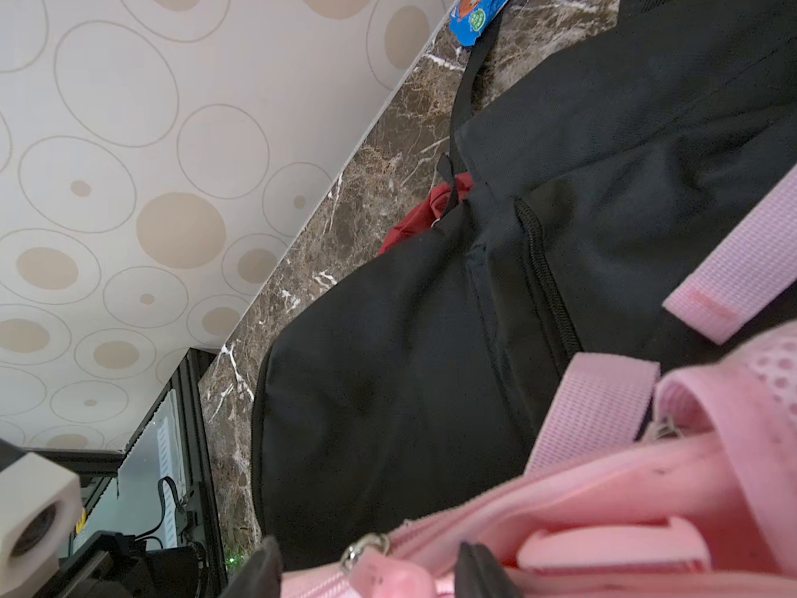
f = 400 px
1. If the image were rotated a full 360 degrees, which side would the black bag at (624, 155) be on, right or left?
right
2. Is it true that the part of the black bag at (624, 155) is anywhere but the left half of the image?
yes
